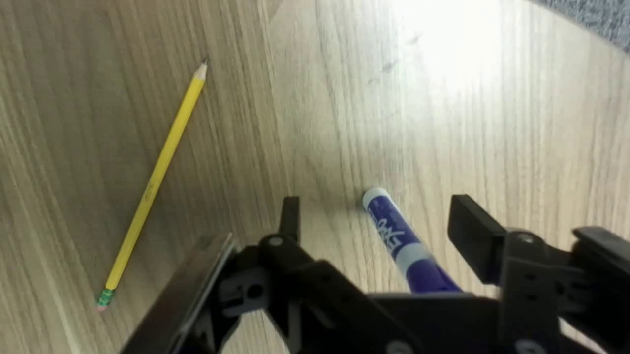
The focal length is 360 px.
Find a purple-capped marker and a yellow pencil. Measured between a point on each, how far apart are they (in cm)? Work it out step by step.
Purple-capped marker: at (416, 256), depth ≈ 15.1 cm
Yellow pencil: at (193, 91), depth ≈ 22.0 cm
Gap across the image ≈ 14.5 cm
Depth gap = 22.0 - 15.1 = 6.9 cm
Straight-line distance = √(gap across the image² + depth gap²) = √(14.5² + 6.9²) = 16.1 cm
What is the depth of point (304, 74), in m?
0.220
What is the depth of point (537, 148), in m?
0.237
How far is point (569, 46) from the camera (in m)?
0.218
